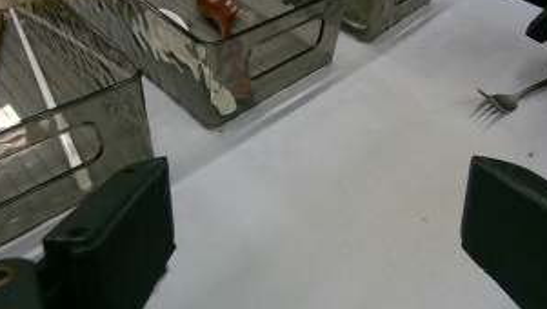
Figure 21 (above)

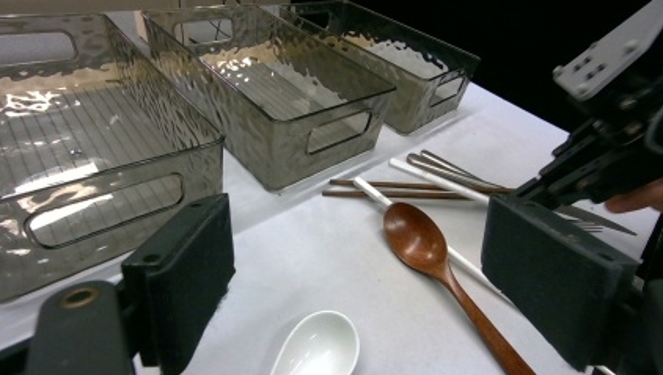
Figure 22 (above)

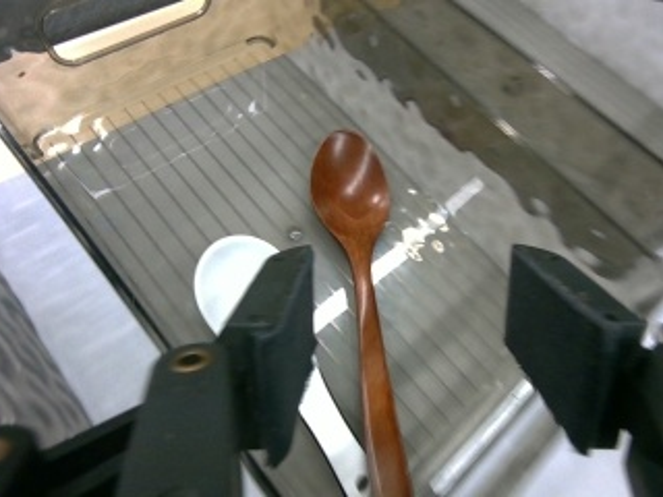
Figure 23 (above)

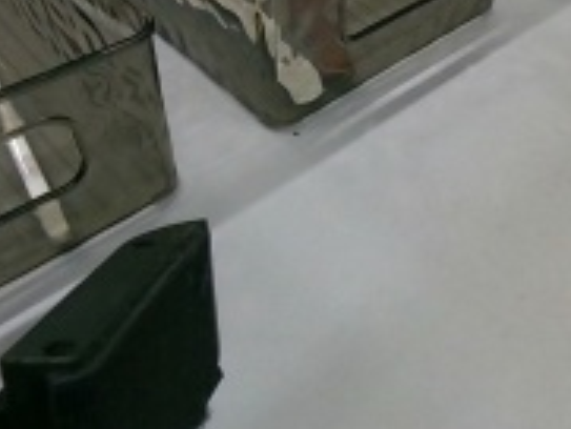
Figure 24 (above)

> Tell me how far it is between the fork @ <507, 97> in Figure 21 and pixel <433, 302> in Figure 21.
~22.9 cm
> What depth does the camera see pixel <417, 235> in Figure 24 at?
~26.2 cm
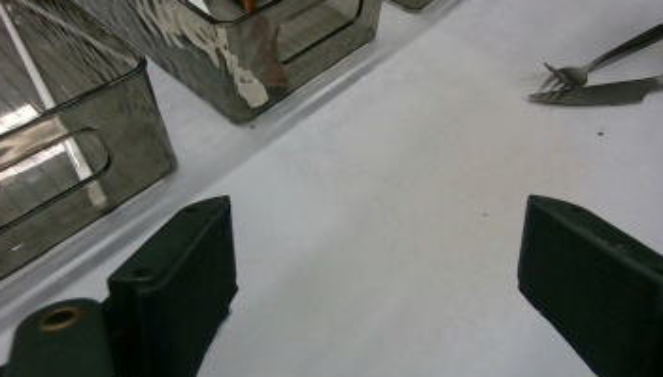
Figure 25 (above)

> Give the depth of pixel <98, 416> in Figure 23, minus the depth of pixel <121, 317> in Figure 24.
11.4 cm
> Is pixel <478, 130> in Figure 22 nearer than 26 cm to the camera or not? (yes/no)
No
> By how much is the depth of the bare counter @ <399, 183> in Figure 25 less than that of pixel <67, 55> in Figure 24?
5.8 cm
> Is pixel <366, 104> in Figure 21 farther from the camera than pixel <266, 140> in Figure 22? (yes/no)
Yes
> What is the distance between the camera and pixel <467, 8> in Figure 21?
~47.6 cm
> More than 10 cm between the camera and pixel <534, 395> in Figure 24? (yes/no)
Yes
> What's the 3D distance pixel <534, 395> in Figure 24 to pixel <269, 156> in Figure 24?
~14.2 cm
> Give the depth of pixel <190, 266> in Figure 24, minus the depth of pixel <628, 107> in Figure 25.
-22.1 cm
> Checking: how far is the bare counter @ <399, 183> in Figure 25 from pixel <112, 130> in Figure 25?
~16.0 cm
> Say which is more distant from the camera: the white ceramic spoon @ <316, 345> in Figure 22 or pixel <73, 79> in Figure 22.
Pixel <73, 79> in Figure 22
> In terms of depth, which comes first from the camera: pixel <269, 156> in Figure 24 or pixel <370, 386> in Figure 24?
Pixel <370, 386> in Figure 24
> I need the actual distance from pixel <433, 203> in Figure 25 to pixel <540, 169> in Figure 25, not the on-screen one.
~8.4 cm
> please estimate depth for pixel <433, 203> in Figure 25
~24.9 cm
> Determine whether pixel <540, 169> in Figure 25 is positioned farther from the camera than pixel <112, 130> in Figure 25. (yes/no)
Yes
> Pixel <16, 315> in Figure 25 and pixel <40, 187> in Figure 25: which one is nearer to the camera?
Pixel <16, 315> in Figure 25
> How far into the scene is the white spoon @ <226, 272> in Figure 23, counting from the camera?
~19.8 cm
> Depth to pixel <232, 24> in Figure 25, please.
~21.5 cm
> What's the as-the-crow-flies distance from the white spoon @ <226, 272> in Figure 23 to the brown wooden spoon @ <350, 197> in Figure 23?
~6.8 cm
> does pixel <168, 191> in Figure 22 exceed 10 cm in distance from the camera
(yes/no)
Yes
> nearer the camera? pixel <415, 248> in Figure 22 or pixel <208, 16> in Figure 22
Pixel <415, 248> in Figure 22
